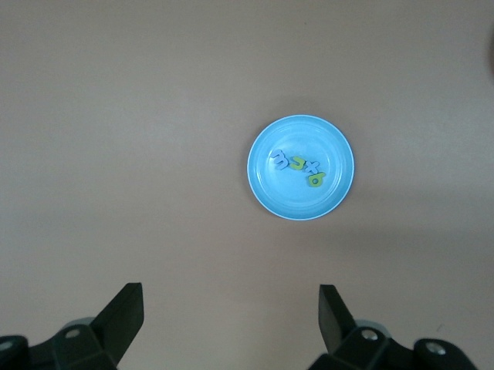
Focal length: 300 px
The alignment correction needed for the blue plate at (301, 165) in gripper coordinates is 110 millimeters to the right and 70 millimeters up.
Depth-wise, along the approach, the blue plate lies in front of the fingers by 422 millimeters.
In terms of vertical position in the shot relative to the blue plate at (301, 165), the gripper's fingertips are further down.
